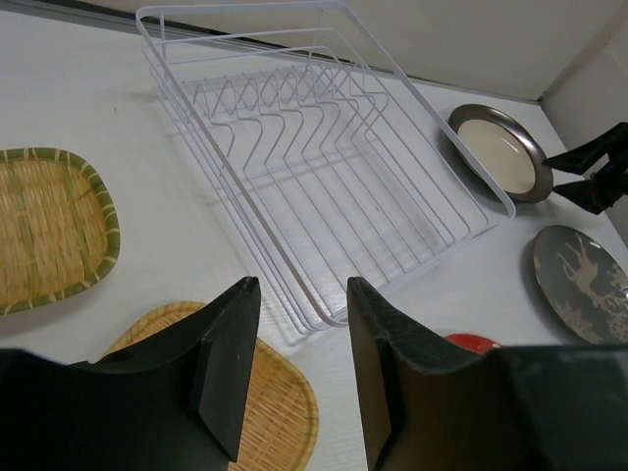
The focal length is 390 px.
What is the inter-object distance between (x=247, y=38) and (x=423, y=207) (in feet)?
1.313

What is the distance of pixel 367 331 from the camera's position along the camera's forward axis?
0.313 ft

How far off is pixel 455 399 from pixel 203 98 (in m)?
0.563

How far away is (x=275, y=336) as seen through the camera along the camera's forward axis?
406 mm

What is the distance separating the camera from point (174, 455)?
0.069 m

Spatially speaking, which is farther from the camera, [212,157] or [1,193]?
[212,157]

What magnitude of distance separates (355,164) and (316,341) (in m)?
0.280

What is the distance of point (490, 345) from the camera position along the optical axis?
1.537 ft

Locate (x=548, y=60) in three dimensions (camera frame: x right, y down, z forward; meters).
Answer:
(0.503, -0.393, 0.825)

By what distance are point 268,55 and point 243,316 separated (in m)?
0.610

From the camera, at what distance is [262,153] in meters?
0.522

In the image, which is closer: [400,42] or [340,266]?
[340,266]

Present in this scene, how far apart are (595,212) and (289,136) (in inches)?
20.34

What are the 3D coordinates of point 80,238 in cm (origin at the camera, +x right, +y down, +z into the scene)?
(-23.0, -0.2, 37.0)

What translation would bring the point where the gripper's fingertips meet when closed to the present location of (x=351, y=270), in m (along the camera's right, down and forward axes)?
(0.049, 0.020, 0.330)

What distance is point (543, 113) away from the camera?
2.870 ft

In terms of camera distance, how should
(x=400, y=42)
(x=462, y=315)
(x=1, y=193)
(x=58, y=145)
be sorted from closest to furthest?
1. (x=1, y=193)
2. (x=58, y=145)
3. (x=462, y=315)
4. (x=400, y=42)

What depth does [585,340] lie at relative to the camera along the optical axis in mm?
549

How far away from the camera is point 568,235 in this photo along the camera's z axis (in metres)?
0.643

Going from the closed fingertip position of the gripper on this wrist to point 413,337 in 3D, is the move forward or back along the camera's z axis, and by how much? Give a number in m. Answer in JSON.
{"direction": "back", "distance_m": 0.064}

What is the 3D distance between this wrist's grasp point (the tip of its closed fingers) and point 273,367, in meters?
0.247

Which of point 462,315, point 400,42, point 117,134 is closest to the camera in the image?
point 117,134

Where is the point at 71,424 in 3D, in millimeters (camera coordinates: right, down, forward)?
(-27, 20, 42)

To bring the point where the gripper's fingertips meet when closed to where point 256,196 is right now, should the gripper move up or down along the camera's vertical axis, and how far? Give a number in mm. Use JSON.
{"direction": "up", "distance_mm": 72}

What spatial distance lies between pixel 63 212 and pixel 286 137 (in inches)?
11.67

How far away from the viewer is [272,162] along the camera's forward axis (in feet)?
1.707

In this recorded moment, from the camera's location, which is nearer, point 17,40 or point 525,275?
point 17,40
